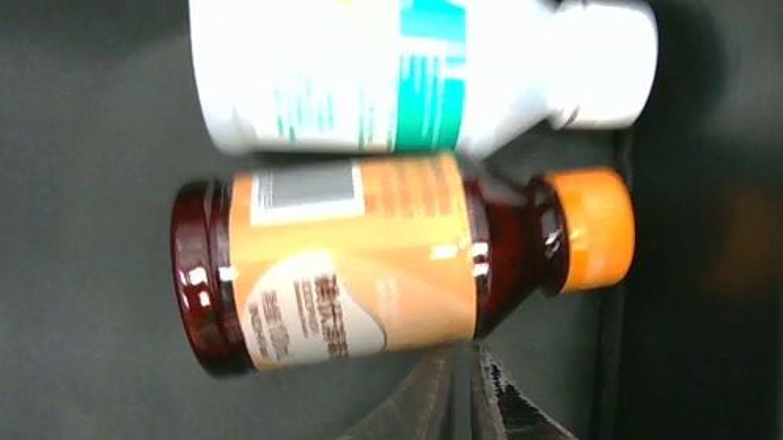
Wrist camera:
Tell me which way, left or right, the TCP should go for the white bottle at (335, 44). With respect to the fingers, the white bottle at (335, 44) is located on the left.
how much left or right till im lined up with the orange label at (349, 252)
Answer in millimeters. With respect to the gripper tips, the lateral displacement of the orange label at (349, 252) is 21 millimeters left.
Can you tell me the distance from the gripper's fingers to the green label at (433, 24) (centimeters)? The green label at (433, 24) sits 7.5 centimeters from the gripper's fingertips.
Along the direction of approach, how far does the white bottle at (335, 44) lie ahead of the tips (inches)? The forward distance from the fingertips along the approach axis to the white bottle at (335, 44) is 1.2 inches.
